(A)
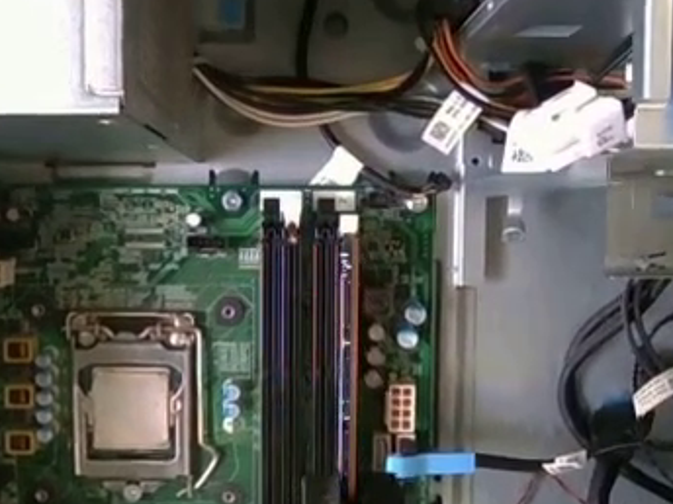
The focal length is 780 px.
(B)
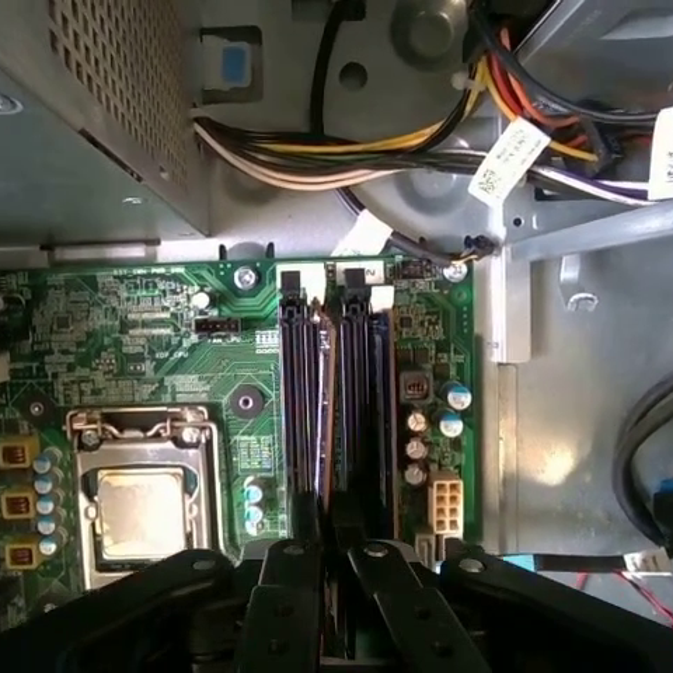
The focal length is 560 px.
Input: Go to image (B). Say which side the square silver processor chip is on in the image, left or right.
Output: left
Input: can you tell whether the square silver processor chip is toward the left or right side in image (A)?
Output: left
